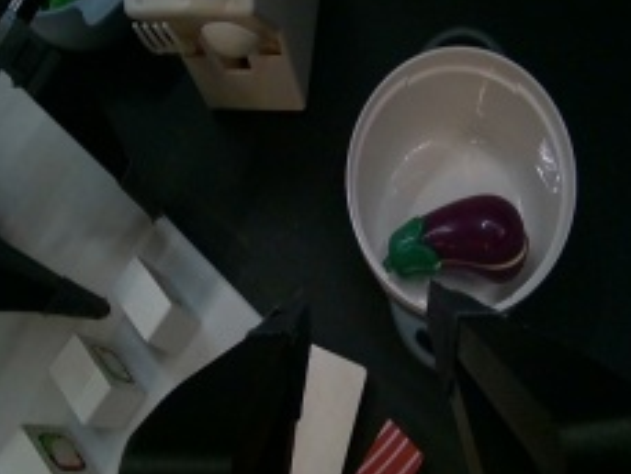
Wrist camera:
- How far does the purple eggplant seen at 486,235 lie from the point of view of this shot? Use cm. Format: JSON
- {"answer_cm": 22.7}
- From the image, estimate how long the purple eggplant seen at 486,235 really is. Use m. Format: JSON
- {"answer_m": 0.070}
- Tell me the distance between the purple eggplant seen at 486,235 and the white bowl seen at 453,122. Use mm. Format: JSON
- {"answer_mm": 64}
